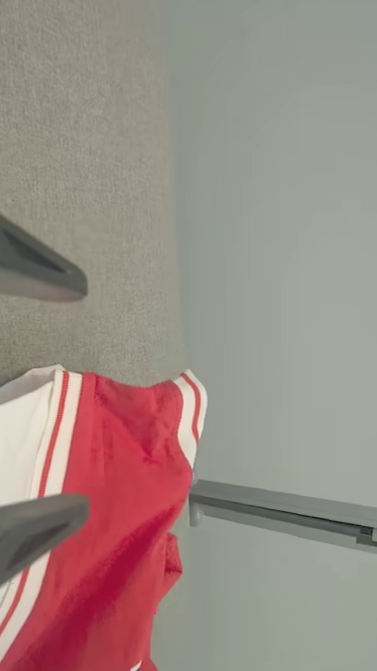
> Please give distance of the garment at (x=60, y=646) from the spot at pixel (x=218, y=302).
Roughly 0.566 m
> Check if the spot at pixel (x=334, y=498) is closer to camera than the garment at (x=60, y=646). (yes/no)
No
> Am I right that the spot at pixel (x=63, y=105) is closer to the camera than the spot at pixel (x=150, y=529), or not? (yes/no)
No
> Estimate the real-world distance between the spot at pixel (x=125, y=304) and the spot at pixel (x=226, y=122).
Roughly 0.444 m
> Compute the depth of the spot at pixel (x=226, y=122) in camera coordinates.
Roughly 0.695 m
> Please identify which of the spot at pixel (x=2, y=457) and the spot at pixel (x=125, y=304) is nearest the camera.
The spot at pixel (x=2, y=457)
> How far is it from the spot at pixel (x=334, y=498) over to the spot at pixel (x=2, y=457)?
Roughly 0.595 m
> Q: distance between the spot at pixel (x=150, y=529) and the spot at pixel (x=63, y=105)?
Roughly 0.236 m
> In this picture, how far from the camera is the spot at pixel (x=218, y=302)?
Roughly 0.722 m
